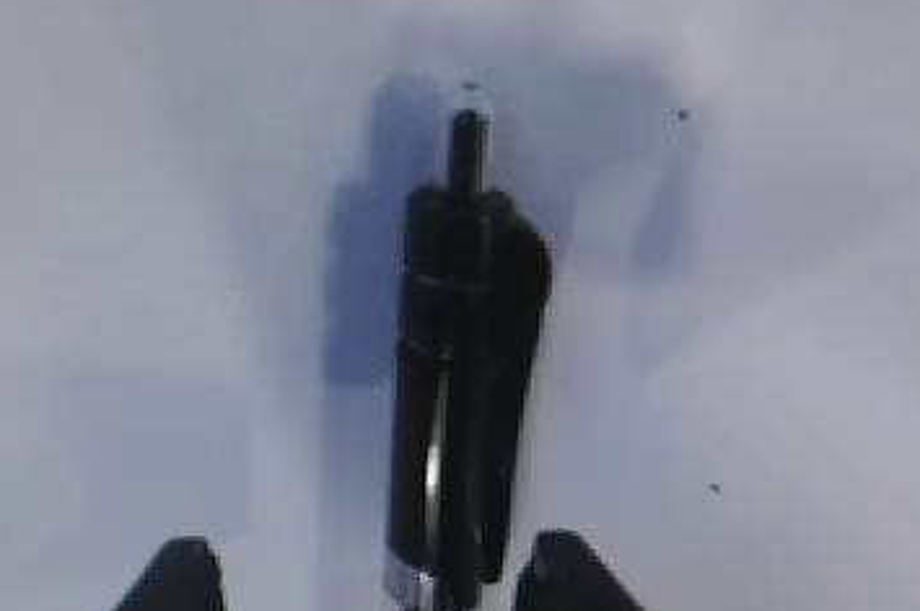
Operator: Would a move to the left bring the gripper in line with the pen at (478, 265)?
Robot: nope
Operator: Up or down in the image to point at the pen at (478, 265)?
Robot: up
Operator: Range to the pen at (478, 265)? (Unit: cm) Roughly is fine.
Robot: 13 centimetres
